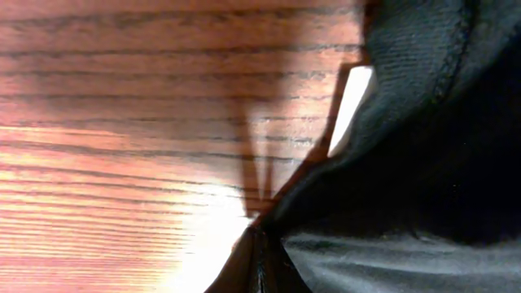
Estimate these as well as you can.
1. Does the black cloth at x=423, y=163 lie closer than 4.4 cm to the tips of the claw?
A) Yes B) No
B
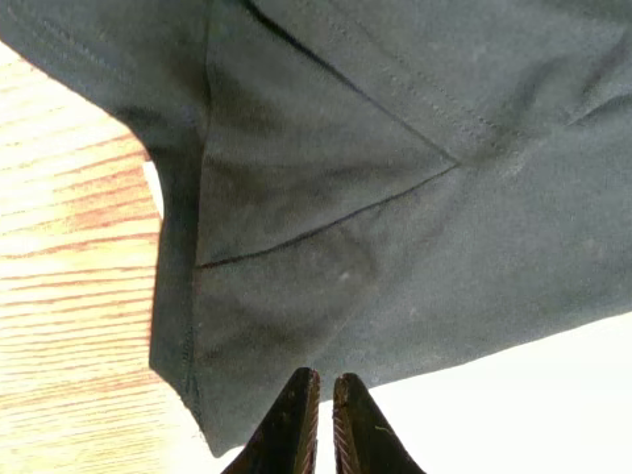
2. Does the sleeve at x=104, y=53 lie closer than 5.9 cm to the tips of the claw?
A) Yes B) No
B
